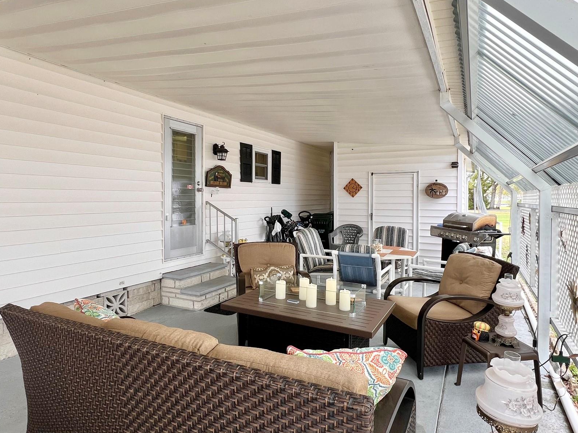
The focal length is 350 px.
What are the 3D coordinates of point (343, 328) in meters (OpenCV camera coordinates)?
(0.41, 0.84, 2.61)

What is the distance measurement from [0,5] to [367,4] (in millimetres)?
2604

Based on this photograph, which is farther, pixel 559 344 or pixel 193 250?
pixel 193 250

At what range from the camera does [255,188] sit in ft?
24.5

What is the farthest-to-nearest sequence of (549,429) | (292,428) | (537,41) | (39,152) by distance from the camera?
(39,152) > (549,429) > (537,41) > (292,428)

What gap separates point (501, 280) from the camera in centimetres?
266

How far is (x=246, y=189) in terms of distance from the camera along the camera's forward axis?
7.16 meters

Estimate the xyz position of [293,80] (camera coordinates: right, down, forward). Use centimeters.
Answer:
(5, -149, 383)

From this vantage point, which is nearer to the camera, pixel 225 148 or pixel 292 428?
pixel 292 428

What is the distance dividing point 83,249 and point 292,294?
263 centimetres

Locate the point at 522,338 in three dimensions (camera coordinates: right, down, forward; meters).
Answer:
(2.62, 1.36, 3.92)

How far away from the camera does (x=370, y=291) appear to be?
4.38 meters

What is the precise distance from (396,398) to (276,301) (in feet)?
5.58

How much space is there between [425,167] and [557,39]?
23.3 feet

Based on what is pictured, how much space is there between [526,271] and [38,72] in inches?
297

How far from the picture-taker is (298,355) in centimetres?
146

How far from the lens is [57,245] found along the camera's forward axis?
3918 mm

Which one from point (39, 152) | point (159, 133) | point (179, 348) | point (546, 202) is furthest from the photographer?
point (159, 133)

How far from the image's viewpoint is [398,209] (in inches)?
324

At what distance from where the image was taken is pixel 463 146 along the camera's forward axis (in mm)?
7241

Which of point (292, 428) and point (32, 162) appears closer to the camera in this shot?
point (292, 428)

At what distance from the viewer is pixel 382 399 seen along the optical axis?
5.57 ft

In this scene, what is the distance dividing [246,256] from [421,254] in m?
5.12
